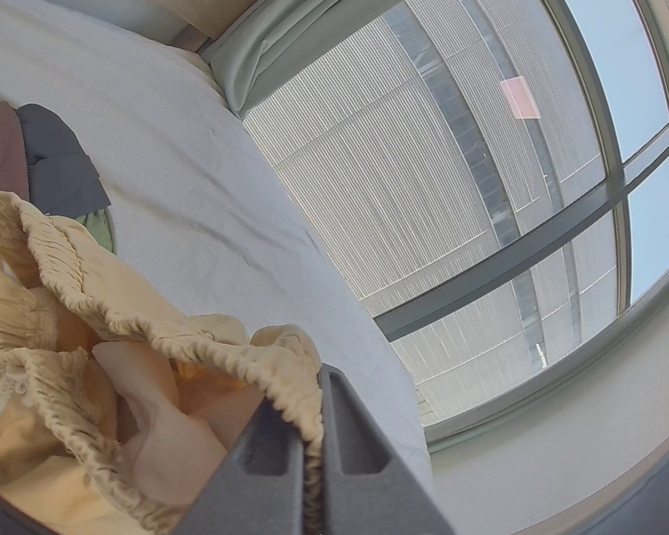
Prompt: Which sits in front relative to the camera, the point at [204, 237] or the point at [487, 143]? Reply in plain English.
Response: The point at [204, 237] is closest.

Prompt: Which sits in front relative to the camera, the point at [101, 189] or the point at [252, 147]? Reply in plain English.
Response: The point at [101, 189] is closest.

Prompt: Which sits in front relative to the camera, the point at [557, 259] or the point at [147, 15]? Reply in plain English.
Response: The point at [147, 15] is closest.

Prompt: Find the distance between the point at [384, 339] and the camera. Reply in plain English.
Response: 55.2 inches from the camera.

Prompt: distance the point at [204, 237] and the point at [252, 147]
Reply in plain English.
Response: My estimate is 24.3 inches.

